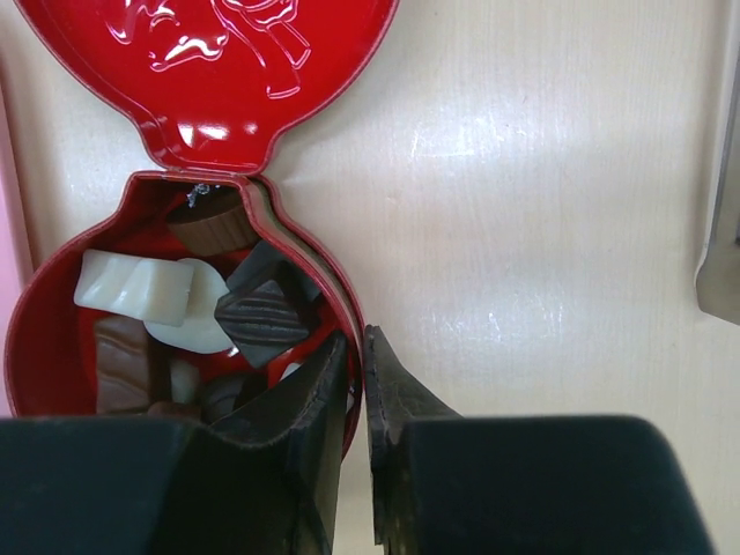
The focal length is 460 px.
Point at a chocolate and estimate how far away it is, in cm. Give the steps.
Location: (214, 226)
Edge pixels: (198, 196), (222, 252)
Size in the image = sqrt((222 - 198)^2 + (252 - 196)^2) = 61 px
Actual size: about 2.0 cm
Distance from the camera = focal length * actual size / size in the image = 460 * 2.0 / 61 = 15.1 cm
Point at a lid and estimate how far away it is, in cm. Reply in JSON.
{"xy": [212, 78], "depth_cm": 14.2}
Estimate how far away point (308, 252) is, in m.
0.149
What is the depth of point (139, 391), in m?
0.149
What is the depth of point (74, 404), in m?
0.159
